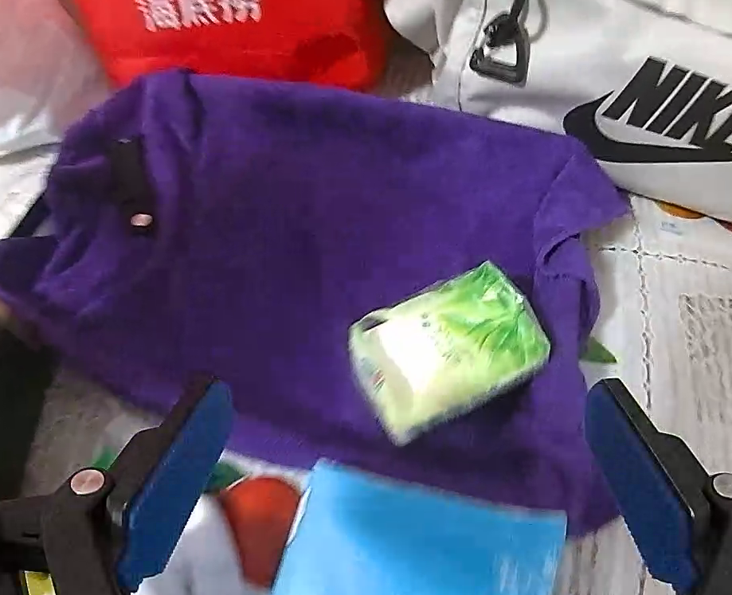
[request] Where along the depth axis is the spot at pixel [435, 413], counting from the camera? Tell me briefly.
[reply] Looking through the camera, the spot at pixel [435, 413] is about 18.8 centimetres away.
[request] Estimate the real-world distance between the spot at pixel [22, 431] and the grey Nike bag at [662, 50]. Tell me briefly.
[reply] Straight-line distance, the spot at pixel [22, 431] to the grey Nike bag at [662, 50]: 39.0 centimetres.
